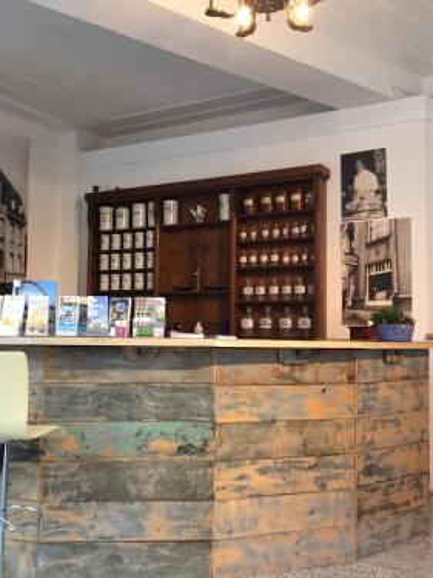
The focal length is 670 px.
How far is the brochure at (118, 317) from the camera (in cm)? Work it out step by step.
Edges: (120, 296), (119, 337)
Physical span ≈ 21.3 cm
Apparent span = √((120 - 119)² + (337 - 296)²) = 41 px
Distance from the camera = focal length · physical span / apparent span = 670 · 21.3 / 41 = 348.1 cm
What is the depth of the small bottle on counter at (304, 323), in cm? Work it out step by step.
Edges: (304, 305), (304, 338)
Physical span ≈ 28.7 cm
Apparent span = 338 - 305 = 33 px
Distance from the camera = focal length · physical span / apparent span = 670 · 28.7 / 33 = 582.7 cm
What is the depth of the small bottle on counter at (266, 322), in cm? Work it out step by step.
Edges: (266, 306), (266, 338)
Physical span ≈ 29.2 cm
Apparent span = 338 - 306 = 32 px
Distance from the camera = focal length · physical span / apparent span = 670 · 29.2 / 32 = 611.4 cm
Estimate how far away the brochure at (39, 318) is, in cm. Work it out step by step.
Edges: (38, 295), (37, 336)
Physical span ≈ 21.3 cm
Apparent span = √((38 - 37)² + (336 - 295)²) = 41 px
Distance from the camera = focal length · physical span / apparent span = 670 · 21.3 / 41 = 348.1 cm
